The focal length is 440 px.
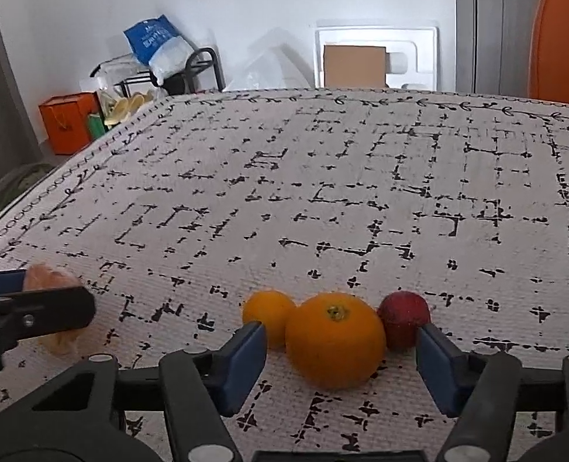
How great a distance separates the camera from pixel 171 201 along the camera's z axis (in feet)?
0.982

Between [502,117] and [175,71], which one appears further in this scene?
[175,71]

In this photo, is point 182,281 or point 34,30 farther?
point 34,30

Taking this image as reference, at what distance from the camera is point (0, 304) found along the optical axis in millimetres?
137

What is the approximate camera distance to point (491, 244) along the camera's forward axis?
20.7cm

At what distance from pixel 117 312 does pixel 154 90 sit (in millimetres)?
1834

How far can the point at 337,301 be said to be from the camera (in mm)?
163

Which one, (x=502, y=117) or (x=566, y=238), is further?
(x=502, y=117)

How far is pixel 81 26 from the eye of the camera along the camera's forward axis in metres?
1.965

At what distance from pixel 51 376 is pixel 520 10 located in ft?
5.245

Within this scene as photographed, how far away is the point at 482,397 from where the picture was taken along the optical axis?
7.1 centimetres

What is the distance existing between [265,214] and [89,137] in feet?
7.358

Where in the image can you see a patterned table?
(386, 168)

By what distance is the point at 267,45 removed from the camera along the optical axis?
1.698 metres

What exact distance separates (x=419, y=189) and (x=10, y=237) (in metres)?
0.314

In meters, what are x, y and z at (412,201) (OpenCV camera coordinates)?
(0.075, -0.018, 0.250)

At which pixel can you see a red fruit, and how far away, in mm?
(404, 314), 165 mm

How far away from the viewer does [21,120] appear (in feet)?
7.566

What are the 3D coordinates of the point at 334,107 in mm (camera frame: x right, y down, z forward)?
(44, -113, 386)
